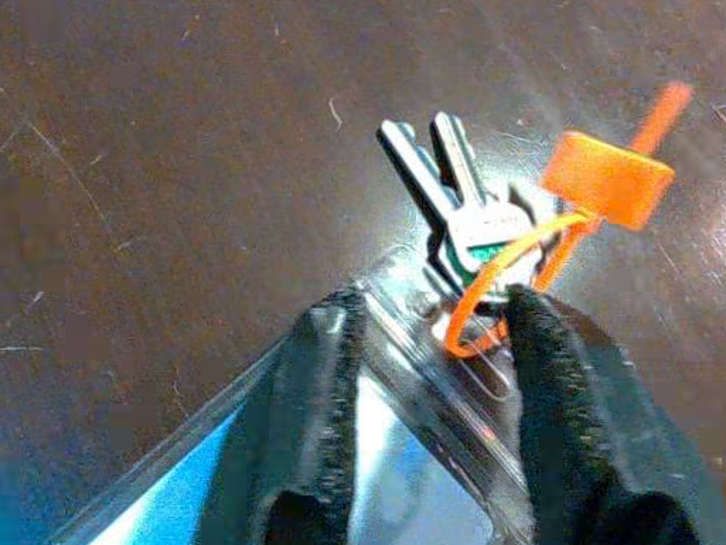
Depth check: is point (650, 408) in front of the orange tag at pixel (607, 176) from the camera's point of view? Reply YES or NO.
YES.
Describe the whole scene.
A pair of dark gripper fingers reaches over a scratched dark brown surface. Between and just beyond their tips are silver keys with a bright orange plastic tie and tag attached. Beneath the gripper is a shiny, clear plastic-looking item with blue and white areas.
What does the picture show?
A gripper is positioned at a small bunch of silver keys with an orange tie on a dark, scratched surface.
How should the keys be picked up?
Close the fingers gently on the orange loop or the wide heads of the keys, then lift slowly.
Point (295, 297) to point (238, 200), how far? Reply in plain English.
I get 2.7 cm.
